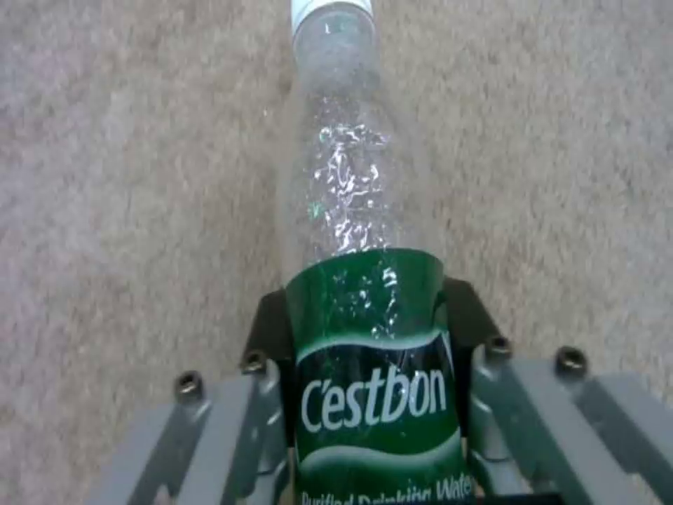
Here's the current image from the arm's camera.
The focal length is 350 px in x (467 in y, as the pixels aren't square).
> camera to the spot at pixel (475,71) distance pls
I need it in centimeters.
~17.2 cm.
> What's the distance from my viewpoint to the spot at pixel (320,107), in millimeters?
~105 mm.
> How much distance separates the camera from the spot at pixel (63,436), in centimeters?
~11.6 cm.
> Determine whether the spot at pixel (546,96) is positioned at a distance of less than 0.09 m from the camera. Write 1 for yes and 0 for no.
0
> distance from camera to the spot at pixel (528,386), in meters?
~0.070 m.
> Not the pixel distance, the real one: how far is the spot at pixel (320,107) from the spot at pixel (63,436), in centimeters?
~11.9 cm.
